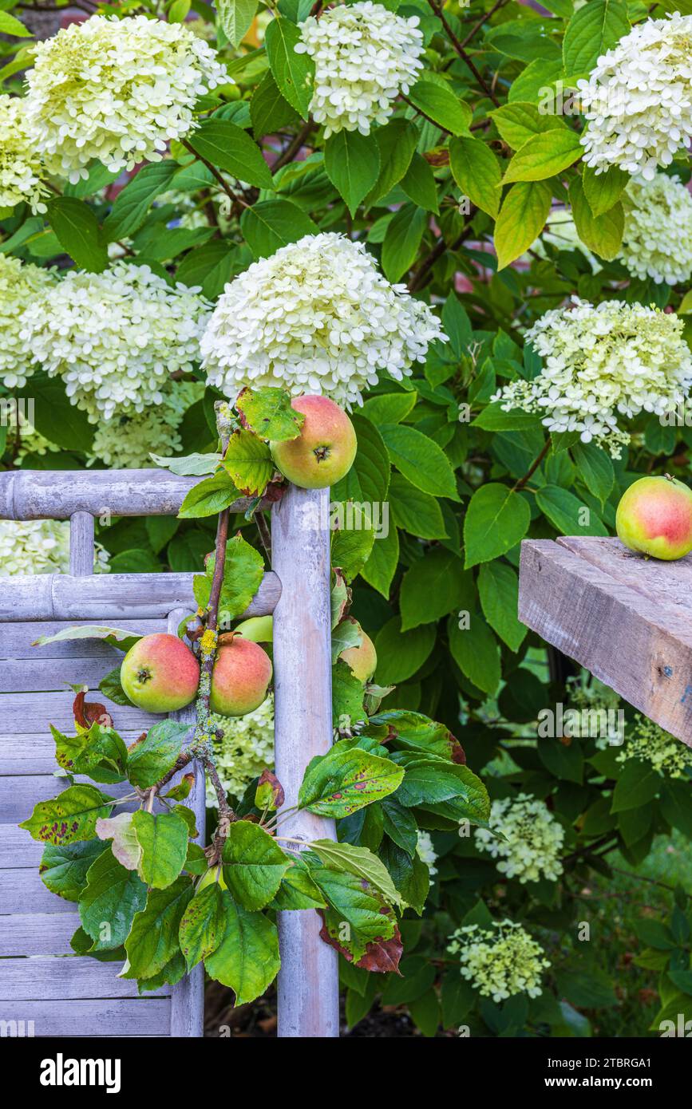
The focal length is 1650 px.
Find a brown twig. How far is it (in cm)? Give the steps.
Position in the image: (208, 657)
Edges: (212, 859), (222, 400)
Size in pixels = √((222 - 212)² + (859 - 400)²) = 459 px
Actual size ≈ 33.8 cm
Depth = focal length · actual size / size in pixels = 1650 · 33.8 / 459 = 121.5 cm
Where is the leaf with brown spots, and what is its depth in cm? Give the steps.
Position in the image: (346, 781)
Edges: (298, 793), (401, 767)
Size in pixels = √((401 - 298)² + (793 - 767)²) = 106 px
Actual size ≈ 7.6 cm
Depth = focal length · actual size / size in pixels = 1650 · 7.6 / 106 = 118.3 cm
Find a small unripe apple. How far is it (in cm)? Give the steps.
Position in the image: (318, 445)
Edges: (303, 488), (332, 400)
Size in pixels = √((332 - 303)² + (488 - 400)²) = 93 px
Actual size ≈ 7.0 cm
Depth = focal length · actual size / size in pixels = 1650 · 7.0 / 93 = 124.2 cm
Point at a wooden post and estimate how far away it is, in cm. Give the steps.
Position in the image: (303, 743)
Edges: (294, 486), (307, 1035)
Size in pixels = √((307 - 294)² + (1035 - 486)²) = 549 px
Actual size ≈ 42.1 cm
Depth = focal length · actual size / size in pixels = 1650 · 42.1 / 549 = 126.5 cm
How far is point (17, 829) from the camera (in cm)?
122.6
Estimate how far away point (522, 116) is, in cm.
159.9
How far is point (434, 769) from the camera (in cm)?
129.1
